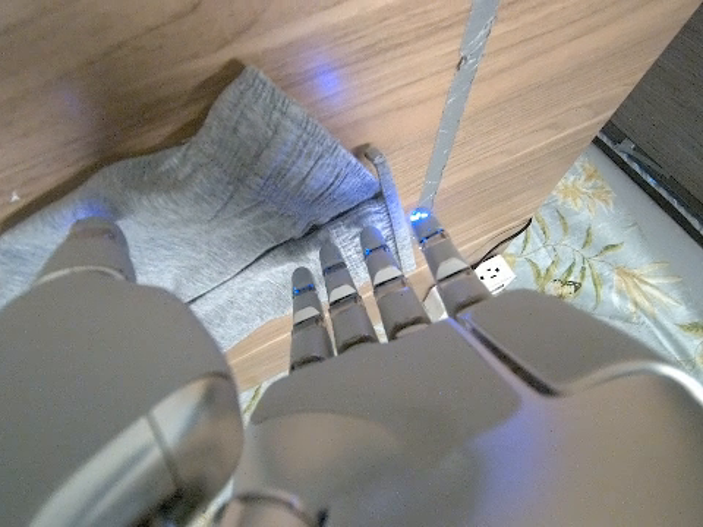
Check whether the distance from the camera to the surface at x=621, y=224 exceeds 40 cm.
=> yes
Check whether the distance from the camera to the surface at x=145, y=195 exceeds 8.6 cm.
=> yes
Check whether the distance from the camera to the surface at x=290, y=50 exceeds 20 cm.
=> no
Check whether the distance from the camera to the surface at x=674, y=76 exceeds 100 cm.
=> yes
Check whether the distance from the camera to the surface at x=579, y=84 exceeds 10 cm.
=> yes
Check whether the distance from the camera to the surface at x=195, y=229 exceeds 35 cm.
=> no
